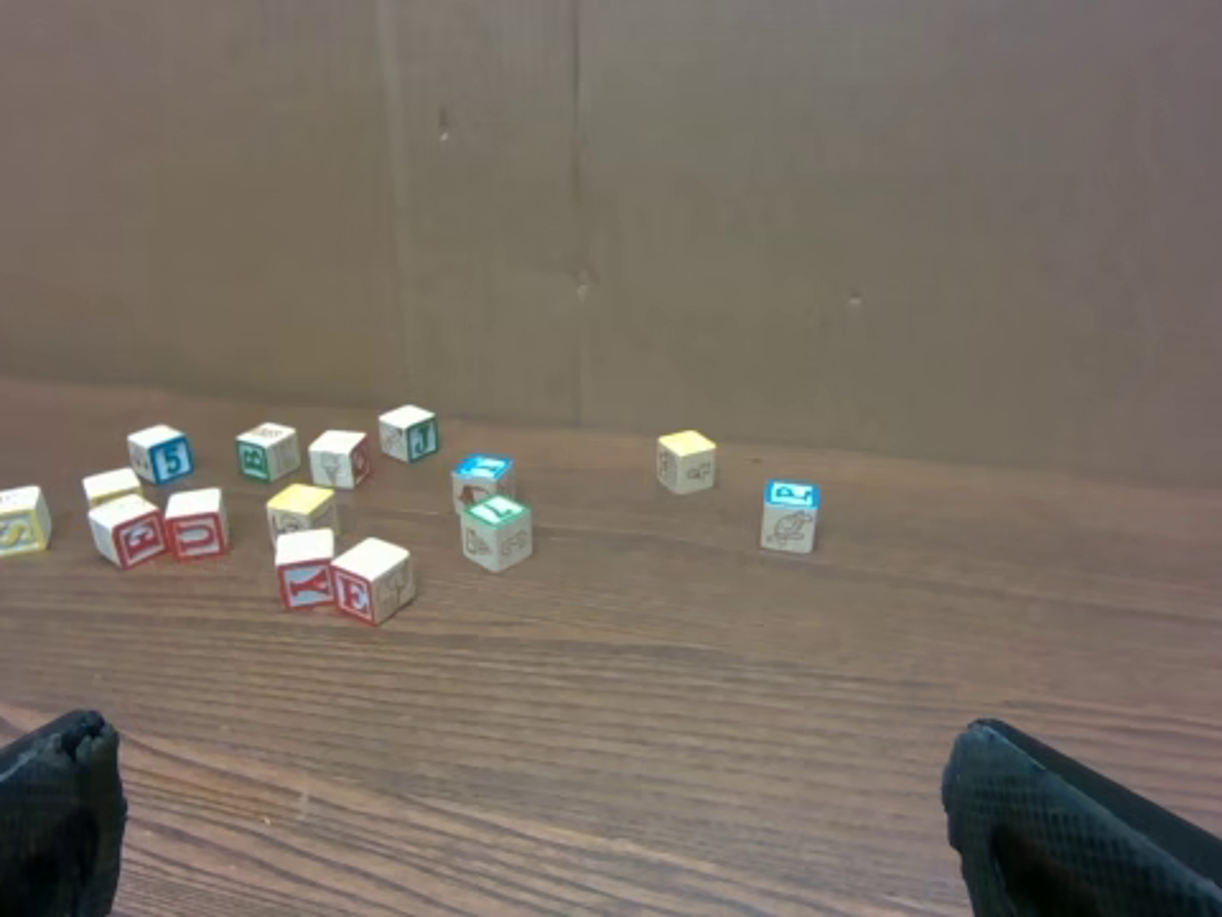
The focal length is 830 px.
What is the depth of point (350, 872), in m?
0.294
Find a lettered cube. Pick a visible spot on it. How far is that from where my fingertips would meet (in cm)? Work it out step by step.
Where the fingertips would meet: pixel (551, 758), depth ≈ 9.5 cm
Lettered cube: pixel (14, 518), depth ≈ 48.9 cm
Ahead = object depth − fingertip depth = 48.9 − 9.5 = 39.4 cm
Right of the fingertips ≈ -32.2 cm
Down from the fingertips ≈ 0.3 cm
Distance = √(ahead² + right² + down²) = √(39.4² + (-32.2)² + 0.3²) = 50.9 cm
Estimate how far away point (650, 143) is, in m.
0.548
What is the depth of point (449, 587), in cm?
45.5
